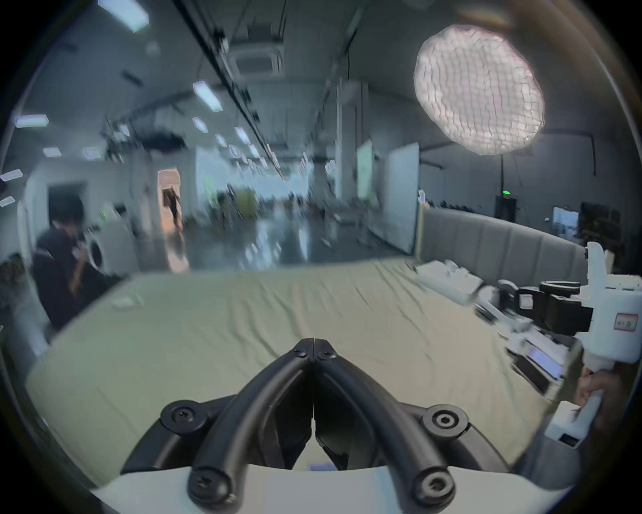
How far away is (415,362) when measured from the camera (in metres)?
0.405

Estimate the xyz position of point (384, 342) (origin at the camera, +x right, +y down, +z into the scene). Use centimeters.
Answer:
(18.0, 24.1, 49.1)

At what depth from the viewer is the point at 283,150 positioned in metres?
6.538

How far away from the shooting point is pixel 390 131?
5616mm

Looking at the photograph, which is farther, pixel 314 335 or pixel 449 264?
pixel 449 264

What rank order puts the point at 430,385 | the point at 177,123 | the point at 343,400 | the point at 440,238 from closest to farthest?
1. the point at 343,400
2. the point at 430,385
3. the point at 440,238
4. the point at 177,123

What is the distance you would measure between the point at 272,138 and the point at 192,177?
134.05 inches

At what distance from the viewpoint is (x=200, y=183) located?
5.781 m

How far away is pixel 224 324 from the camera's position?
54.9 cm

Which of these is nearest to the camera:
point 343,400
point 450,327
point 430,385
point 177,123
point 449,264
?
point 343,400

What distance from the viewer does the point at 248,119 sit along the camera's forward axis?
5.655 metres

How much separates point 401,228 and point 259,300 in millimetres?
3060

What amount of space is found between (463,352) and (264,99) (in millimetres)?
8026

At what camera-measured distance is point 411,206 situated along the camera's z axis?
9.149 ft

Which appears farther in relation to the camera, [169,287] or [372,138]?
[372,138]

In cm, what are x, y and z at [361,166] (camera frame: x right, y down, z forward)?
(100.1, -224.1, 424.8)

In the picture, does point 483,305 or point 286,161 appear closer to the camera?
point 483,305

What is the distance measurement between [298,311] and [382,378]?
366 mm

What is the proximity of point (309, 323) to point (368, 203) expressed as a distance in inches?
142.49

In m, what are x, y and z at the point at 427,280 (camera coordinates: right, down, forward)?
(0.494, 0.104, 0.794)

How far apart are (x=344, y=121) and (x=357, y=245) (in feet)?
14.892

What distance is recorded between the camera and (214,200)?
6090 millimetres

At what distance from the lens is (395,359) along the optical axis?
0.425 meters
